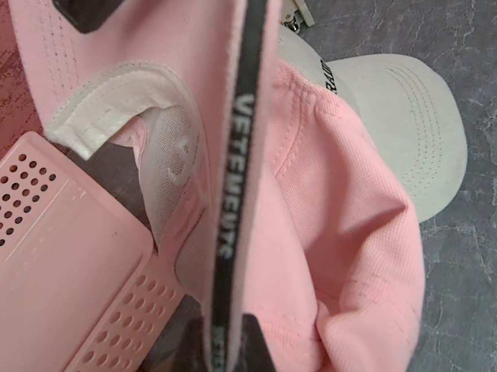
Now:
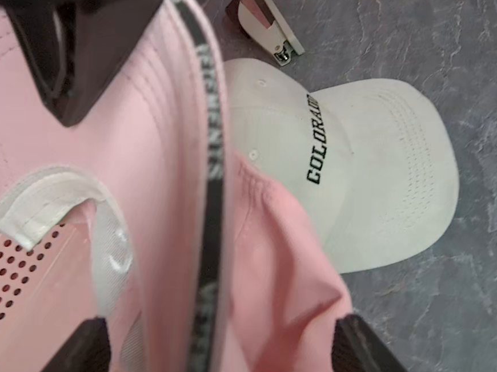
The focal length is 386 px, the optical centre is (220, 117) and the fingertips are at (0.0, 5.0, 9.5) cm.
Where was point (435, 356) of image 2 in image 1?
[433, 320]
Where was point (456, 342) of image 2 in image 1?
[455, 307]
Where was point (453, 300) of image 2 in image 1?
[454, 268]
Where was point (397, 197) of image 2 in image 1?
[404, 167]
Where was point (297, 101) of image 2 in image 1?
[313, 61]
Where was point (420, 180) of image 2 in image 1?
[429, 151]
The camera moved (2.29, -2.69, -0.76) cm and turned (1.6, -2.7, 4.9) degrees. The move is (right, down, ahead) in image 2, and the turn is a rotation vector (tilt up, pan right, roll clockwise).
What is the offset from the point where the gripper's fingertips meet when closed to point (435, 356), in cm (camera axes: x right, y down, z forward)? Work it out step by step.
Same point in image 1: (433, 320)
Lens distortion: small
Corrected for the turn = (433, 320) rotated by (-1.6, 2.7, -4.9) degrees = (479, 319)
Parallax in x = 479 - 435 = 44 px
Pixels from centre = 479 - 220 = 259 px
Depth = (focal length × move right - pixels from centre × move ahead) / parallax = (386 × 2.29 - 259 × (-0.76)) / 44 = (883.94 - (-196.84)) / 44 = 1080.78 / 44 = 24.6 cm
Right of the camera ≈ 13.8 cm
Down from the camera ≈ 14.4 cm
From the fingertips = (right, down, depth) - fingertips = (13.8, 14.4, 24.6) - (0.0, 5.0, 9.5) = (13.8, 9.4, 15.1) cm
Between the fingers? no
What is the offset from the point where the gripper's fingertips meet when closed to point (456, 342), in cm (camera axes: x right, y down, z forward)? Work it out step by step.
Same point in image 1: (455, 307)
Lens distortion: small
Corrected for the turn = (455, 307) rotated by (-1.6, 2.7, -4.9) degrees = (501, 304)
Parallax in x = 501 - 456 = 45 px
Pixels from centre = 501 - 220 = 281 px
Depth = (focal length × move right - pixels from centre × move ahead) / parallax = (386 × 2.29 - 281 × (-0.76)) / 45 = (883.94 - (-213.56)) / 45 = 1097.5 / 45 = 24.4 cm
Right of the camera ≈ 14.9 cm
Down from the camera ≈ 13.4 cm
From the fingertips = (right, down, depth) - fingertips = (14.9, 13.4, 24.4) - (0.0, 5.0, 9.5) = (14.9, 8.4, 14.9) cm
Between the fingers? no
